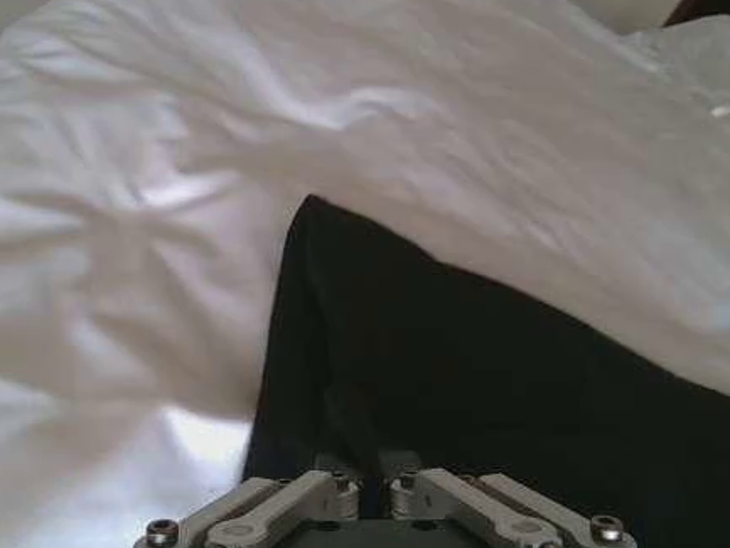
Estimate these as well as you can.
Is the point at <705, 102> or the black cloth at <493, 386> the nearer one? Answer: The black cloth at <493, 386> sits closer.
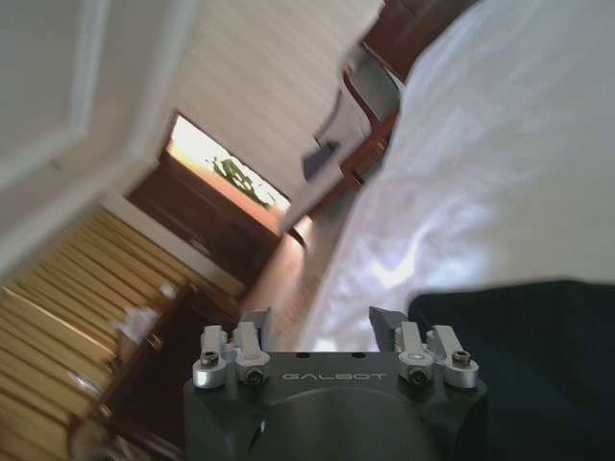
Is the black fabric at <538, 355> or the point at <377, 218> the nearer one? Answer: The black fabric at <538, 355> sits closer.
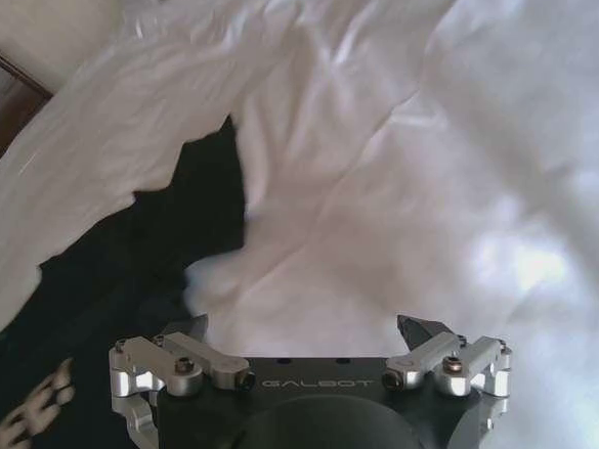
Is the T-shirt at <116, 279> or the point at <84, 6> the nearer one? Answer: The T-shirt at <116, 279> sits closer.
